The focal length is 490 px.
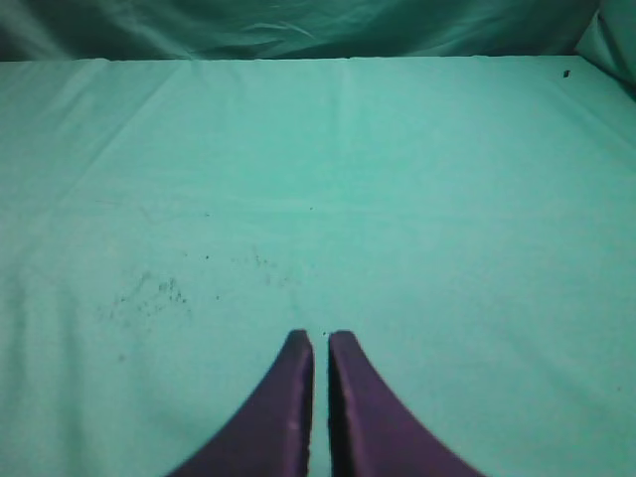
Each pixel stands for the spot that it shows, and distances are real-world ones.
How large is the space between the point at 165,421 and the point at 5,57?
0.729 metres

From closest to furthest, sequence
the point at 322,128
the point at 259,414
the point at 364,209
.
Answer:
the point at 259,414 → the point at 364,209 → the point at 322,128

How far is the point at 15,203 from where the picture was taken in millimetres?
425

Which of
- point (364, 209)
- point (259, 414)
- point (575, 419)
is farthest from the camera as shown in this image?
point (364, 209)

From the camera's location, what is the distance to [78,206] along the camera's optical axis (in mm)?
415

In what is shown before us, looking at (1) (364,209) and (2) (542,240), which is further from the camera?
(1) (364,209)

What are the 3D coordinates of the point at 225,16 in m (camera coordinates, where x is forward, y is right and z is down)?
(0.688, -0.133, -0.286)

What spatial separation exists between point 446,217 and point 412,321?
11.0 cm

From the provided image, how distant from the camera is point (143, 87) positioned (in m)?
0.624

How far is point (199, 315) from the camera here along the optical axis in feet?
1.014

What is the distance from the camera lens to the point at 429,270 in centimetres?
32.9

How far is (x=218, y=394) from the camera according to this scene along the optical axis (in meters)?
0.263

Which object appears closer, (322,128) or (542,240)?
(542,240)

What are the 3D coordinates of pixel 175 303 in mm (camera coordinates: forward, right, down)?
(318, -94, 54)

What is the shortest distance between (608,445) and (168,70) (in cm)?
64.1

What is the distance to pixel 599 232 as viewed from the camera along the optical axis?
35.2cm

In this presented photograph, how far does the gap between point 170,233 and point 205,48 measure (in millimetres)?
434

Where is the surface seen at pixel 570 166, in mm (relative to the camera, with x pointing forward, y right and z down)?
(421, 215, -46)

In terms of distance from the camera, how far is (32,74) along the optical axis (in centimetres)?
69.3

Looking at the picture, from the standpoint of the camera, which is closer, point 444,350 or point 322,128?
point 444,350

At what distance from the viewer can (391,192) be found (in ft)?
1.333

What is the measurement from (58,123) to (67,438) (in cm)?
40.9

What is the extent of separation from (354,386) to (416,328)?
212 millimetres
